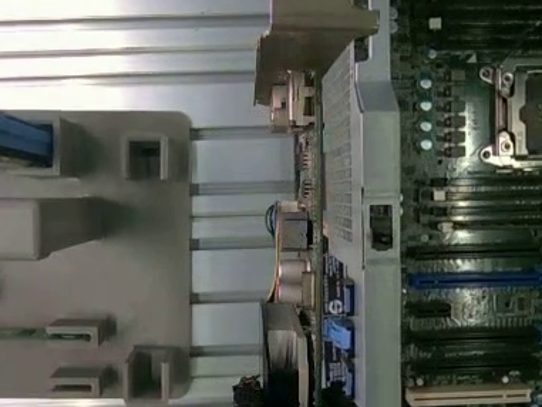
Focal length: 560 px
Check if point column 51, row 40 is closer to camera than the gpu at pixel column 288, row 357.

no

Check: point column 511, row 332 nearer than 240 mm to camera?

no

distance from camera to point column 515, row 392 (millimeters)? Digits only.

386

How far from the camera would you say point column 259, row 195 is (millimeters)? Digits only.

409

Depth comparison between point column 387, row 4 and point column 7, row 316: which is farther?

point column 7, row 316

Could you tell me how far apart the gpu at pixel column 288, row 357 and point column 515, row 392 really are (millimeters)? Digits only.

311

